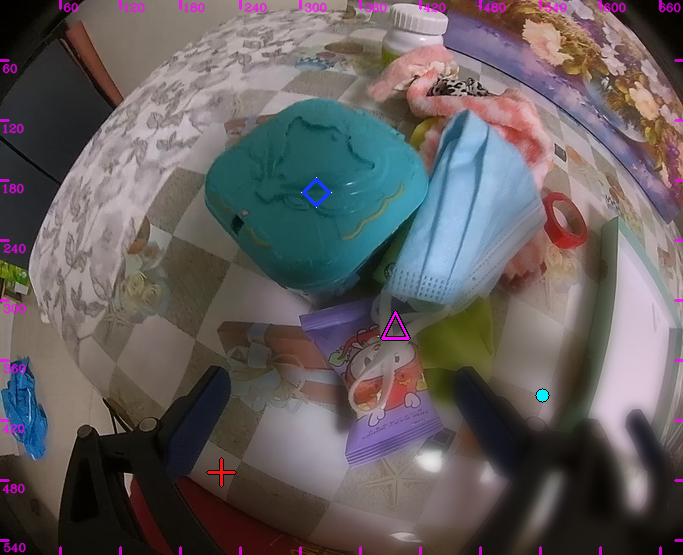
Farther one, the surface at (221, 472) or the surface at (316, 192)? the surface at (221, 472)
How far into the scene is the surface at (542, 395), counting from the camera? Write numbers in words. one hundred fifty-one millimetres
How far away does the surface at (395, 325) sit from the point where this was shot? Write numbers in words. one hundred twenty-five millimetres
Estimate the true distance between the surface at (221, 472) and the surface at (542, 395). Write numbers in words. two hundred fifty-two millimetres
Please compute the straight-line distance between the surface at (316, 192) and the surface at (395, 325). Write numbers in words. seventy-two millimetres
